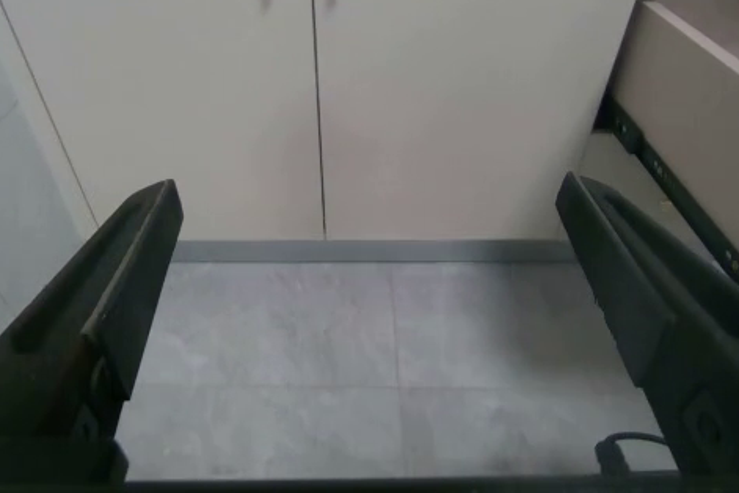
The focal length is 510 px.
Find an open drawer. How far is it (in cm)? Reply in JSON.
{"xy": [728, 101], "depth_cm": 50.4}
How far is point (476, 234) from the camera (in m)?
0.914
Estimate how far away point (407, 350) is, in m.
0.869
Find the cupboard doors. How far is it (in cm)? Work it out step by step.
Position in the image: (320, 54)
Edges: (319, 83), (604, 83)
Size in the image = 604 - 319 = 285 px
Real size ≈ 40.5 cm
Distance from the camera = focal length * real size / size in the image = 510 * 40.5 / 285 = 72.5 cm
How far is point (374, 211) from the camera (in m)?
0.878
